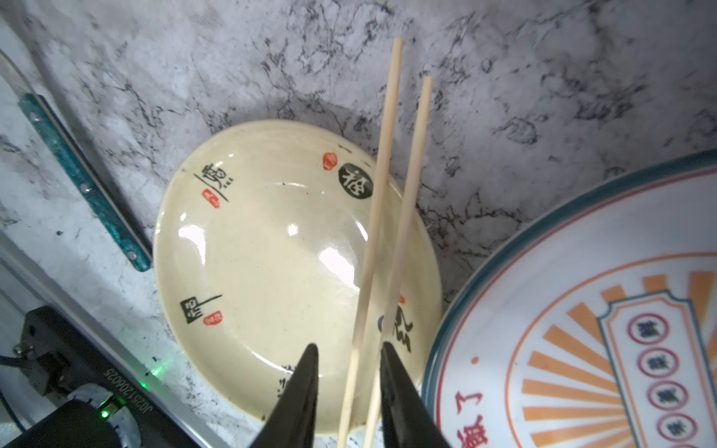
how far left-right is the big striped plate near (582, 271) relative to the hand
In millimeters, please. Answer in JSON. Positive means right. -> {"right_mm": 90}
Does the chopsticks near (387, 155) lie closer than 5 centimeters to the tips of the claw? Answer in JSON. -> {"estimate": false}
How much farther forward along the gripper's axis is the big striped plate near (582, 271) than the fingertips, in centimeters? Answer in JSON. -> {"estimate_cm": 1.6}
